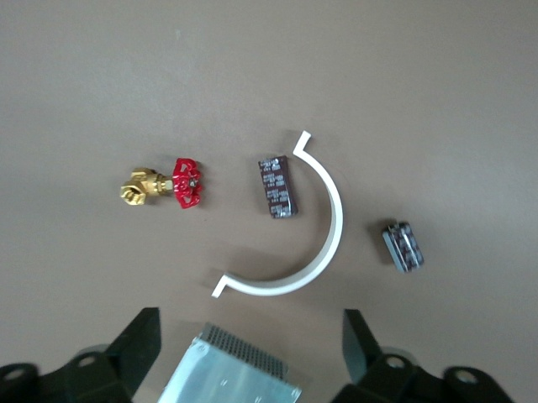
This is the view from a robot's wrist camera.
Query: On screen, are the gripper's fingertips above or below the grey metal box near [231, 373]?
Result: Above.
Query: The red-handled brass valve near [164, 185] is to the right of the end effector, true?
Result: Nope.
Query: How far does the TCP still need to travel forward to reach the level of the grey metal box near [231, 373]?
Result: 0.172 m.
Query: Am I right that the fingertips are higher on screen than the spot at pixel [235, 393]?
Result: Yep.
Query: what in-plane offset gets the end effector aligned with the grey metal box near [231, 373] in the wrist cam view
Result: Left 0.033 m and down 0.134 m.
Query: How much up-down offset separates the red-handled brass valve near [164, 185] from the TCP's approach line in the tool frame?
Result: Up 0.067 m.
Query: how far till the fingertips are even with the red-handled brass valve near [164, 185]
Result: 0.170 m.
